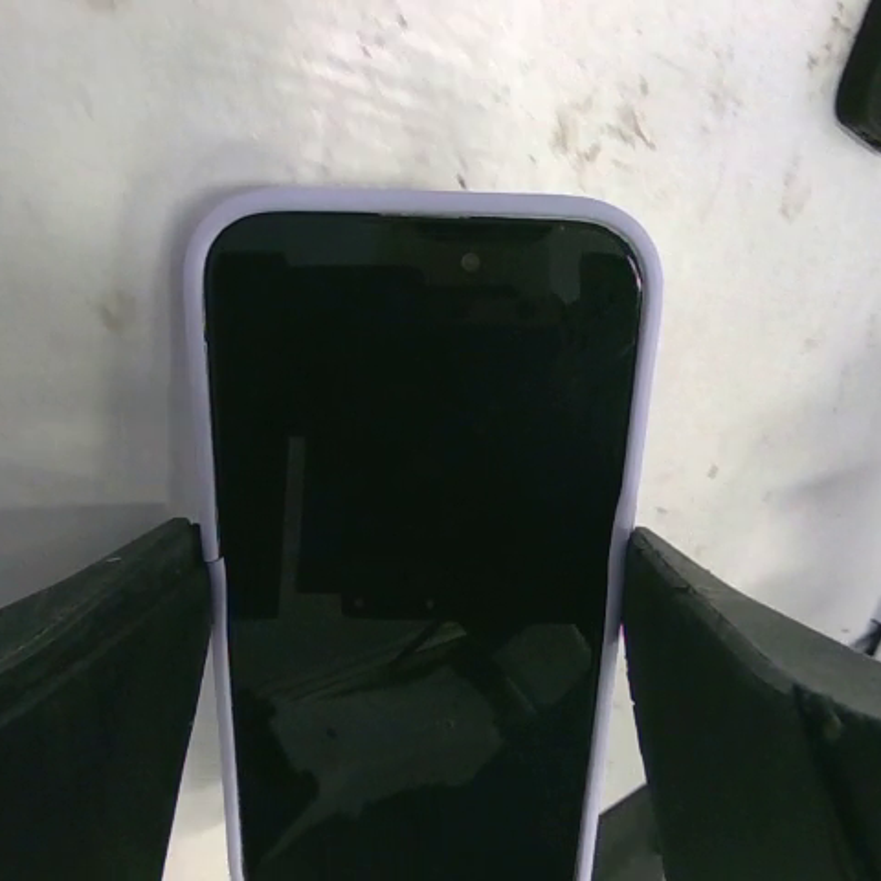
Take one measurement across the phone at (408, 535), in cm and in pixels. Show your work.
Actual size ~ 7.1 cm
Edge pixels: (204, 535), (626, 535)
Size in the image = 626 - 204 = 422 px
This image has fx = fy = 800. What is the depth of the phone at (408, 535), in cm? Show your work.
Distance = focal length * actual size / size in the image = 800 * 7.1 / 422 = 13.5 cm
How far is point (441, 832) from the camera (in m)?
0.154
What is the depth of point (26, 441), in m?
0.127
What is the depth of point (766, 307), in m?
0.296
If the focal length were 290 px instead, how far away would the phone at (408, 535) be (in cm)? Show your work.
Distance = focal length * actual size / size in the image = 290 * 7.1 / 422 = 4.9 cm
